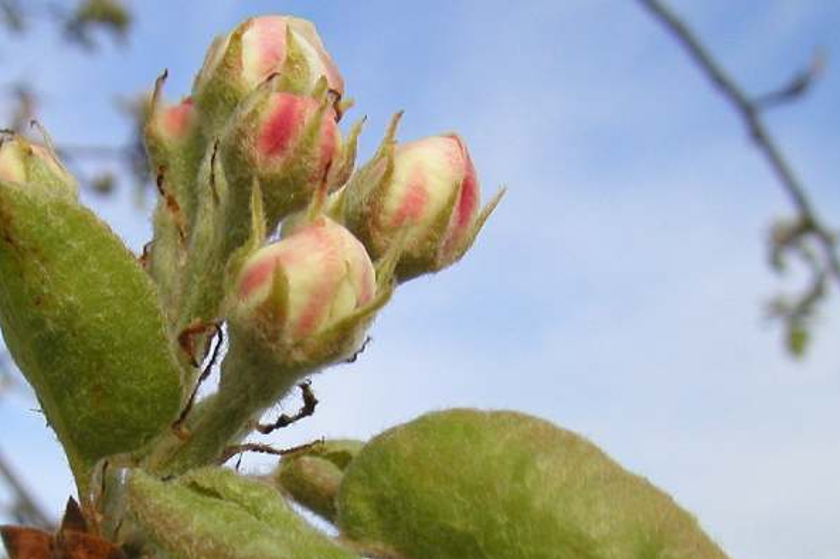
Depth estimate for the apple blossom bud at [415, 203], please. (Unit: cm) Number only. 13.7
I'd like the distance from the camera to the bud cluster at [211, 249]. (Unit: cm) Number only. 14.3
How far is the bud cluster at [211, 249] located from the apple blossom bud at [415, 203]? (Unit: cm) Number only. 1.6
